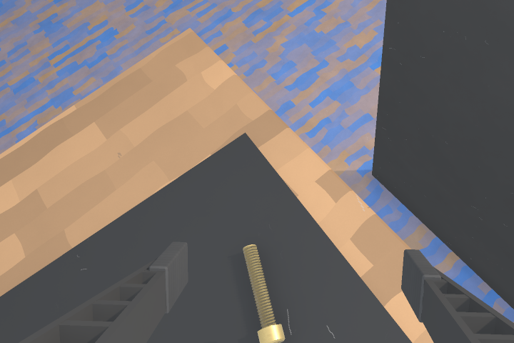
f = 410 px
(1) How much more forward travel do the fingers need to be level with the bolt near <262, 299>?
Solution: 56 millimeters
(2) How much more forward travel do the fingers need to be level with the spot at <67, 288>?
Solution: 80 millimeters
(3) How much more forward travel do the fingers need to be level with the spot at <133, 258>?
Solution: 86 millimeters
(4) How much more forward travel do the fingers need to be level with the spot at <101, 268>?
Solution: 85 millimeters
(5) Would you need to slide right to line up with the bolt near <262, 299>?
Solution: No
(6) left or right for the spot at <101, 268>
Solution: Left
